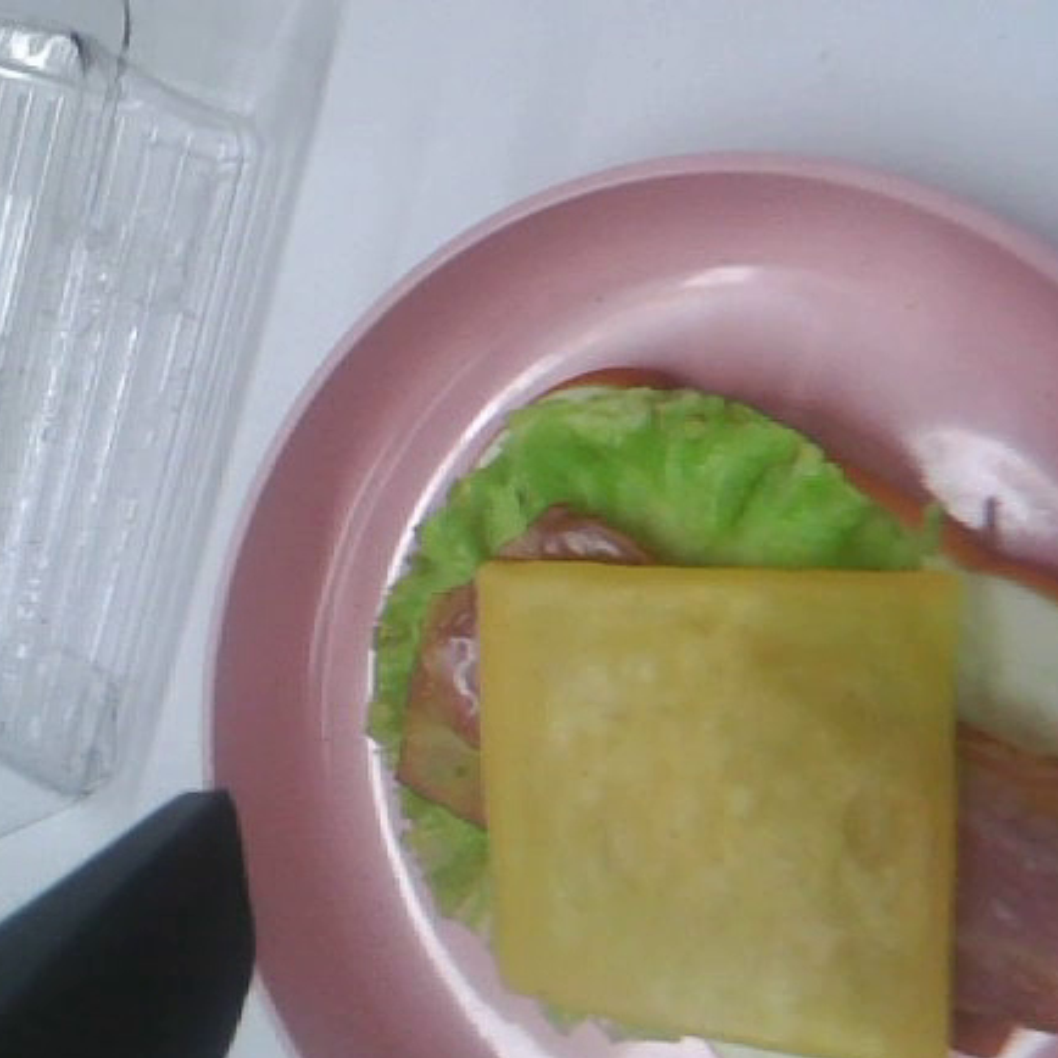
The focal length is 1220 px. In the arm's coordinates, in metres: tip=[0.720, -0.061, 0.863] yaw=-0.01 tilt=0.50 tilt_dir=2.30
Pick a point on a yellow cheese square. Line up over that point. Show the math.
Yellow cheese square: pixel (720, 744)
Spot straight below the gripper: (814, 735)
Offset right in the image: about -0.017 m
Offset up in the image: about -0.002 m
Image right, in the arm's axes = (cos(yaw), sin(yaw)) = (cos(-0.01), sin(-0.01)) = (1.000, -0.010)
Image up, in the arm's axes = (-sin(yaw), cos(yaw)) = (0.010, 1.000)
Move = offset right * image right + offset up * image up = -0.017 * (1.000, -0.010) + (-0.002) * (0.010, 1.000) = (-0.017, -0.002) m
New position = tip + move = (0.720, -0.061) + (-0.017, -0.002) = (0.703, -0.063) m
Length of the move = sqrt((-0.017)^2 + (-0.002)^2) = 0.017 m
Already lined up (within 0.02 m)? 0.017 < 0.02, so yes
